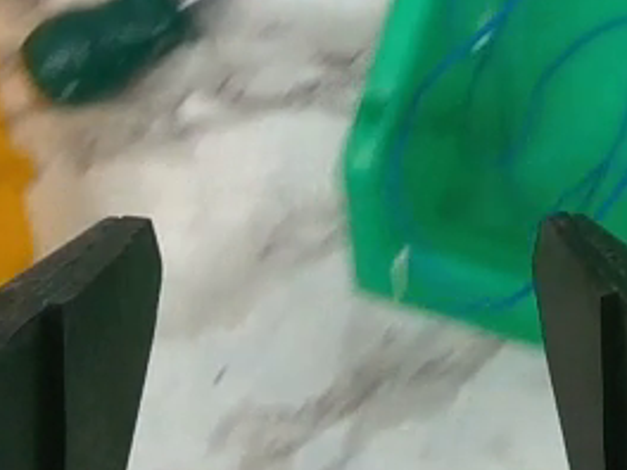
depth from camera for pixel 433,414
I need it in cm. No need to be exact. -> Approximately 31 cm.
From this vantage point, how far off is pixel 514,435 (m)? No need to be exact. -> It's roughly 0.31 m from the lens.
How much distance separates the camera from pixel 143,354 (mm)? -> That's 143 mm.
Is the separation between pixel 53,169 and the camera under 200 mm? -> No.
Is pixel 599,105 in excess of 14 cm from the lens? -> Yes.
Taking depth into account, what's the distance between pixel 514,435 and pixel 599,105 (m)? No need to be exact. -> Somewhere around 0.11 m.
